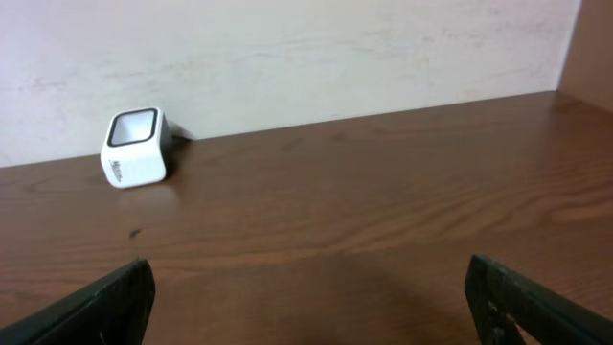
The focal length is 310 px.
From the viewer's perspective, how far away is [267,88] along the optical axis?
22.28 inches

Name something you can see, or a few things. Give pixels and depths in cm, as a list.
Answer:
- scanner [135,148]: 45.9 cm

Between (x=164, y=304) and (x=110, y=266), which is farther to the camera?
(x=110, y=266)

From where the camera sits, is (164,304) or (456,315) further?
(164,304)

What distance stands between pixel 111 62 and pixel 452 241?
22.94 inches

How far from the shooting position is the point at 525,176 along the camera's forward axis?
1.277 feet

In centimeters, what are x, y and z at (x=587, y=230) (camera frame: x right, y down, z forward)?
(28.3, 5.9, 30.6)

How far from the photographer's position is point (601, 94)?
20.71 inches

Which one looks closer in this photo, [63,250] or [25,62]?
[63,250]

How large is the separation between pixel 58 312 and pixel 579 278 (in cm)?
35.4

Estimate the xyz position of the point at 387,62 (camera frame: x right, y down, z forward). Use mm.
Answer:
(151, -195, 558)

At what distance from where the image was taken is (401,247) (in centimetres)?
31.4

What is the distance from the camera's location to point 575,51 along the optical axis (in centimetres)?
56.0

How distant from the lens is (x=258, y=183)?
0.448m

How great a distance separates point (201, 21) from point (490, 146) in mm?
493

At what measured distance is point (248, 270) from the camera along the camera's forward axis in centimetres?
31.3

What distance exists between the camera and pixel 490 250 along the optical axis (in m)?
0.298

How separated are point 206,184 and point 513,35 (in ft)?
1.934
